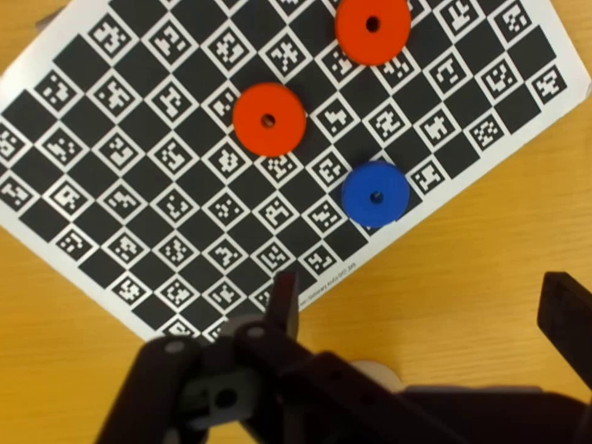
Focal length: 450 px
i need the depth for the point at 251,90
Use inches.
8.9
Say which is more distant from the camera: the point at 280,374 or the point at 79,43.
point at 79,43
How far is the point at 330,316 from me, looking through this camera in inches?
11.6
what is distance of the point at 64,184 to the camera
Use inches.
10.1
